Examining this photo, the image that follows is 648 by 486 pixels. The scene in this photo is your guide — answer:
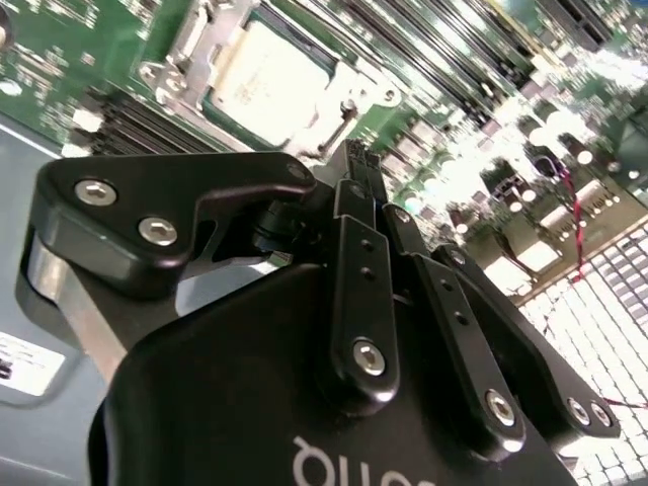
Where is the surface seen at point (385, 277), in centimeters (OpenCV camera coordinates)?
(1.5, 0.8, 9.2)

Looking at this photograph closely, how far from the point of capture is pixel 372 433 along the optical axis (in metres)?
0.066

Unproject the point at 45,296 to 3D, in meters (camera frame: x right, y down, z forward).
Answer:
(-0.056, 0.011, 0.080)

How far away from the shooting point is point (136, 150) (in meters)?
0.205

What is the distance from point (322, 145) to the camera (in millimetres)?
196

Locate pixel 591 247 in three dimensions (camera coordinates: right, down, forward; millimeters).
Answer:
(130, 3, 191)

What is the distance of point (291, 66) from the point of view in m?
0.172

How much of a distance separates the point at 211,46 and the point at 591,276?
20.0cm

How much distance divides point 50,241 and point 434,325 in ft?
0.258

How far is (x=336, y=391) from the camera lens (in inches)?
2.56

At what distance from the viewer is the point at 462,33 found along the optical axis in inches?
6.55

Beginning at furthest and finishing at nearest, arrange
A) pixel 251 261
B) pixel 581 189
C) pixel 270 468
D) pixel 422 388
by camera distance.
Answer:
pixel 581 189, pixel 251 261, pixel 422 388, pixel 270 468

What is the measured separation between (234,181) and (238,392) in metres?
0.055

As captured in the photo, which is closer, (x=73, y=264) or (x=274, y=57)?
(x=73, y=264)

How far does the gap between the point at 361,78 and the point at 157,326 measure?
14.4cm

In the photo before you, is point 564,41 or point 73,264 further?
point 564,41

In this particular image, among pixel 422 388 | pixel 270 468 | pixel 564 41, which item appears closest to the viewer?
pixel 270 468

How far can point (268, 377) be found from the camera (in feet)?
0.215

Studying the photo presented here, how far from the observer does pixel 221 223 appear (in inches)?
3.96

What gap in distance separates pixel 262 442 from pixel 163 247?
3.8 cm

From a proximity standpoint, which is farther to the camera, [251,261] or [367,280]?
[251,261]

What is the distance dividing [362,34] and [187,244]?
0.441 ft

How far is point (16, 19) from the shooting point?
6.79 inches
